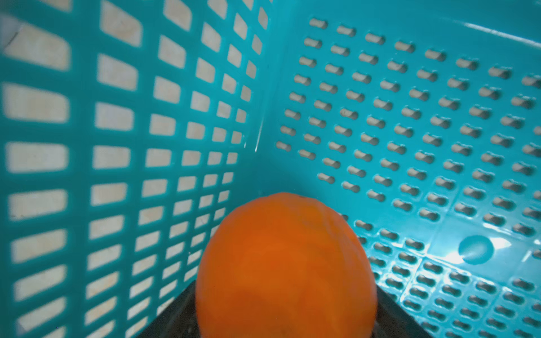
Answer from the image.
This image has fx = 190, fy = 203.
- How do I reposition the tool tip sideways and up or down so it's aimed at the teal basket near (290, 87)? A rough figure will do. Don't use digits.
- Seven millimetres to the right, then eighty-three millimetres up
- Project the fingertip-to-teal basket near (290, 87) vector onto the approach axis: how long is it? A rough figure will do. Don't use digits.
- Fifty millimetres
